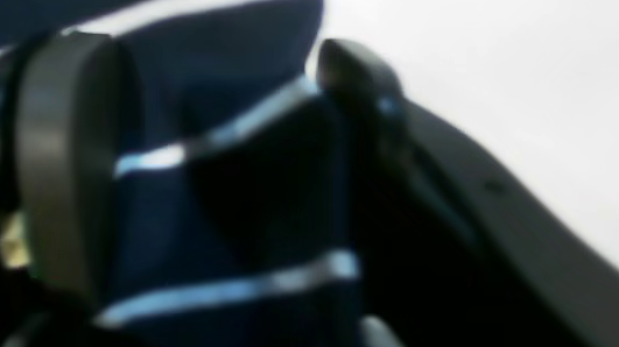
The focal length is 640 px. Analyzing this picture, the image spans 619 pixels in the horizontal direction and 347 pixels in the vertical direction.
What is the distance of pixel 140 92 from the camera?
0.097 metres

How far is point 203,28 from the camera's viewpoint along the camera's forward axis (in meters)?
0.099

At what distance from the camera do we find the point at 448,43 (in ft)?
0.386

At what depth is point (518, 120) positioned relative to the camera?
0.121 m

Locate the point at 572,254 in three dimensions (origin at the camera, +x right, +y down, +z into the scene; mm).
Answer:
(27, 8, 73)

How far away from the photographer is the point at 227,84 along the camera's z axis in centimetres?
9.8

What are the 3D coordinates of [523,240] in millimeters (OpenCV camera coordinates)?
(22, 7, 74)

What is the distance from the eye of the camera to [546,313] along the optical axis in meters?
0.066

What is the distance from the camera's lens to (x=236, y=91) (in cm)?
9.8

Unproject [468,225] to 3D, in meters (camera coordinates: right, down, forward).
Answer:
(0.018, 0.006, 0.078)

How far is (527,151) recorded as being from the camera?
122 mm

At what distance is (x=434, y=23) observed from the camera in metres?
0.117
